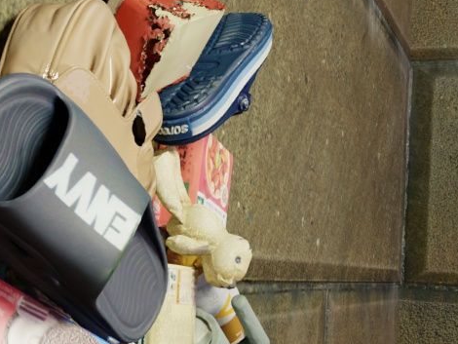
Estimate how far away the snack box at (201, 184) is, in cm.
99.9
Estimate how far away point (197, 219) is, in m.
0.864
